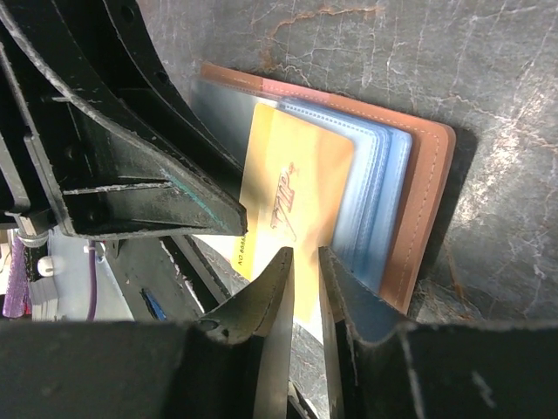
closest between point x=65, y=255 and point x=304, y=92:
point x=304, y=92
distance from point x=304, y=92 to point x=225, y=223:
6 centimetres
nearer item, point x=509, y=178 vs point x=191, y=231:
point x=509, y=178
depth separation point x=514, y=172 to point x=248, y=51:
10 centimetres
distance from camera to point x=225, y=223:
16 centimetres
